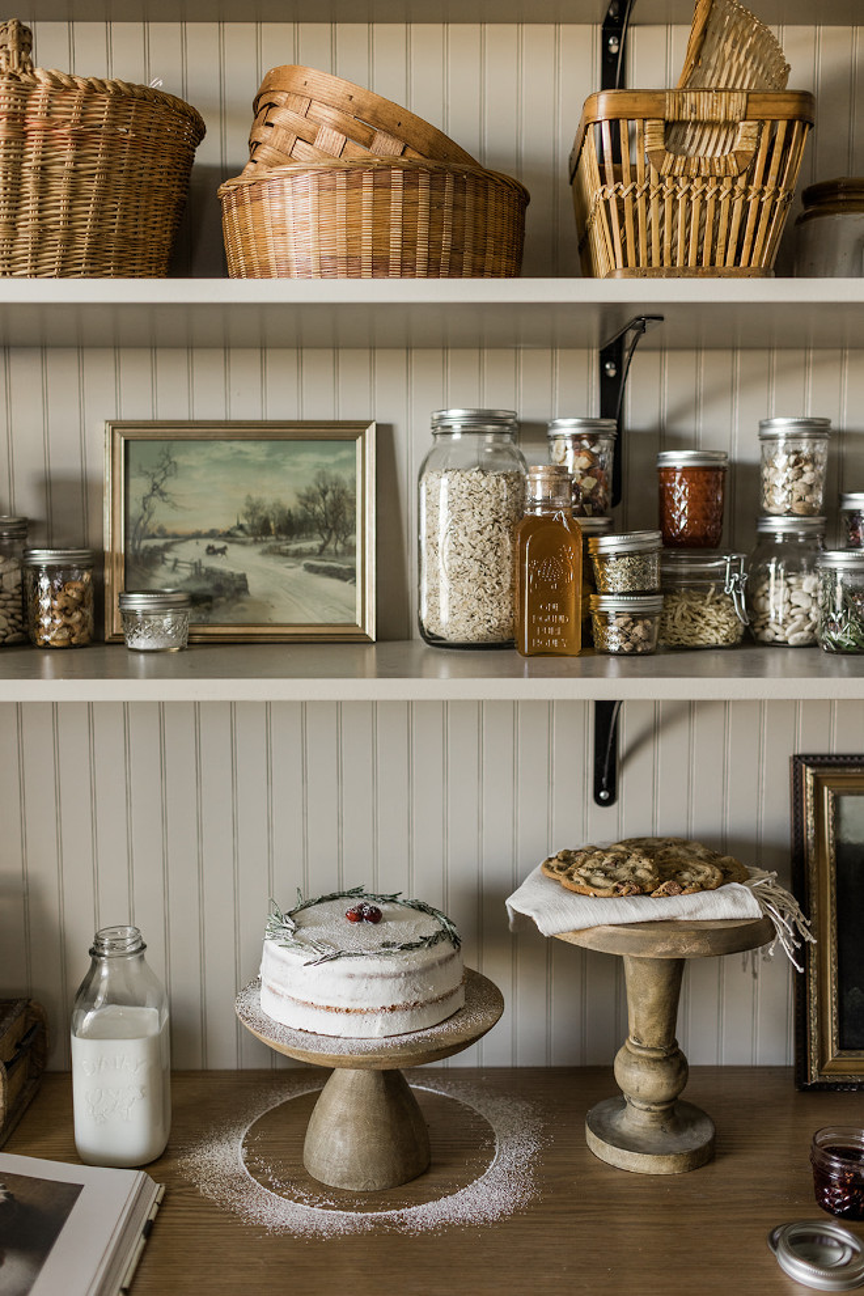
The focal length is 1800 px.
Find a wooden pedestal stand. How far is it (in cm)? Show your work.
Location: (656, 1046)
Edges: (640, 1169), (674, 923)
Size in the image = √((674 − 640)² + (1169 − 923)²) = 248 px
Physical size ≈ 25.0 cm
Depth = focal length × physical size ÷ size in the image = 1800 × 25.0 ÷ 248 = 181.5 cm
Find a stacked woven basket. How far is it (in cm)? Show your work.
Location: (363, 193)
Edges: (248, 164), (522, 232)
Size in the image = √((522 − 248)² + (232 − 164)²) = 282 px
Physical size ≈ 26.1 cm
Depth = focal length × physical size ÷ size in the image = 1800 × 26.1 ÷ 282 = 166.6 cm
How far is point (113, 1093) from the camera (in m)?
1.794
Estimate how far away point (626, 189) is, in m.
1.656
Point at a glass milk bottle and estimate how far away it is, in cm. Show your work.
Location: (119, 1055)
Edges: (119, 927), (122, 1165)
Size in the image = √((122 − 119)² + (1165 − 927)²) = 238 px
Physical size ≈ 23.9 cm
Depth = focal length × physical size ÷ size in the image = 1800 × 23.9 ÷ 238 = 180.8 cm
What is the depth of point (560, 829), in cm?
198.6
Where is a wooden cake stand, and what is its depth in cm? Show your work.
Location: (372, 1088)
Edges: (304, 1146), (498, 989)
Size in the image = √((498 − 304)² + (1146 − 989)²) = 250 px
Physical size ≈ 24.5 cm
Depth = focal length × physical size ÷ size in the image = 1800 × 24.5 ÷ 250 = 176.4 cm
